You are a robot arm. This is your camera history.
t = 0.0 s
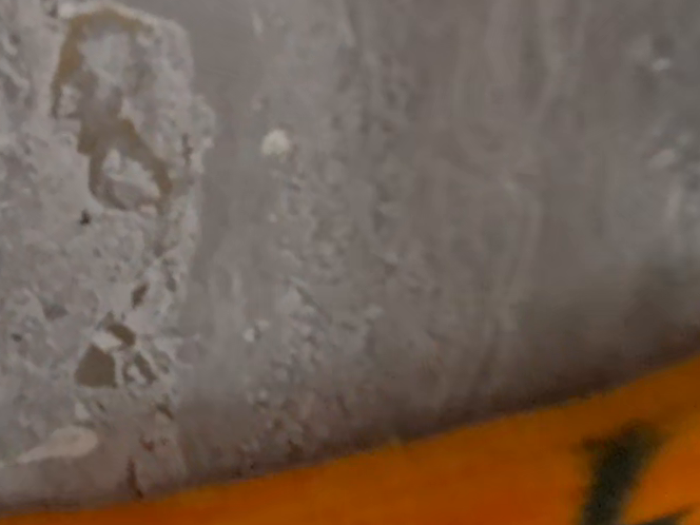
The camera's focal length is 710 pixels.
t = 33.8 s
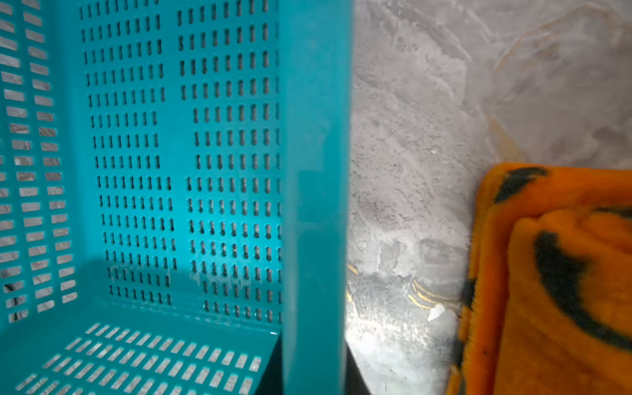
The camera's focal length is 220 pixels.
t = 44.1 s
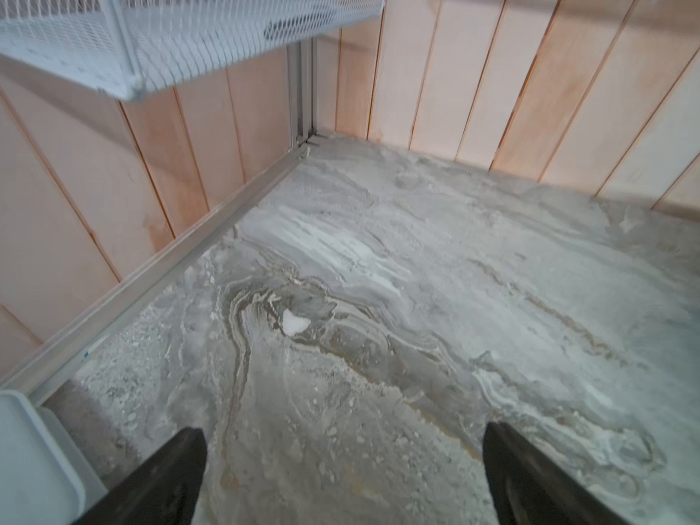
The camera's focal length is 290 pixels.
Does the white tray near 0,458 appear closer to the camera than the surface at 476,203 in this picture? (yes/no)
Yes
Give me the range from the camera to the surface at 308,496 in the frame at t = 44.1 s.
13.9 cm.
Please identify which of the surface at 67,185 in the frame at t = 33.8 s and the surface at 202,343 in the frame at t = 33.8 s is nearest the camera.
The surface at 202,343 in the frame at t = 33.8 s is nearer.
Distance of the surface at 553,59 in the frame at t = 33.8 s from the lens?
I'd say 10.9 cm.
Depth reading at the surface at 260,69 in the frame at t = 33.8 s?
Depth: 12.2 cm.
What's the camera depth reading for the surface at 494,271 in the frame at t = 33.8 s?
Depth: 10.7 cm.
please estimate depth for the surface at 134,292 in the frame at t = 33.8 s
It's roughly 17.0 cm from the lens.
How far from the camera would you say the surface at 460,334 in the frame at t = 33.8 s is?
The camera is 13.3 cm from the surface at 460,334 in the frame at t = 33.8 s.
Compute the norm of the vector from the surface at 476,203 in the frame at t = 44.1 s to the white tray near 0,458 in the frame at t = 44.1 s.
The distance is about 38.2 cm.
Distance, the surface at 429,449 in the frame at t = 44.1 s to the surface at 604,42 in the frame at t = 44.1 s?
Looks like 40.2 cm.
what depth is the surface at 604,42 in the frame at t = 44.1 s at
Roughly 30.2 cm from the viewpoint.
